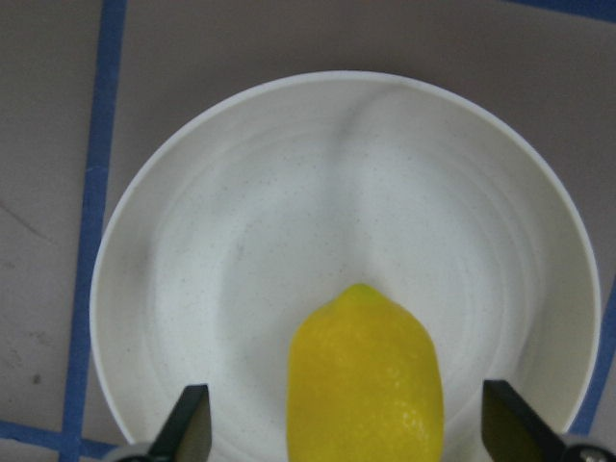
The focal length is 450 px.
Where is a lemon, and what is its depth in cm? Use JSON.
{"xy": [366, 386], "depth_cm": 14.2}
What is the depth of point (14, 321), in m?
0.208
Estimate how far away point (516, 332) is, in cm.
19.3
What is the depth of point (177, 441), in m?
0.112
